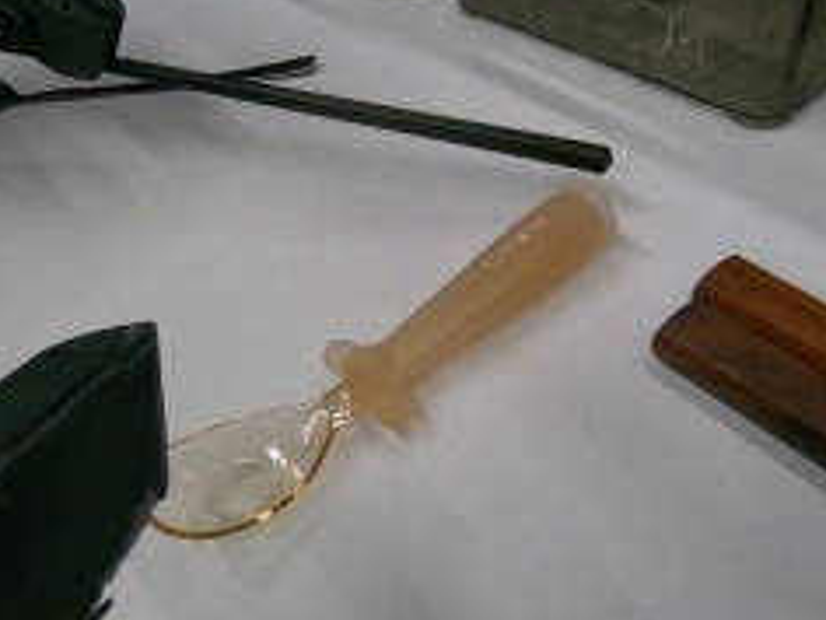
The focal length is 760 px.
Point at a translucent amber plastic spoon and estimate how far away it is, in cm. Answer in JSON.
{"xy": [243, 467], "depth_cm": 17.1}
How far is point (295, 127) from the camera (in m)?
0.267
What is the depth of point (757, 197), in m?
0.204
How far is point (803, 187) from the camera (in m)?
0.204
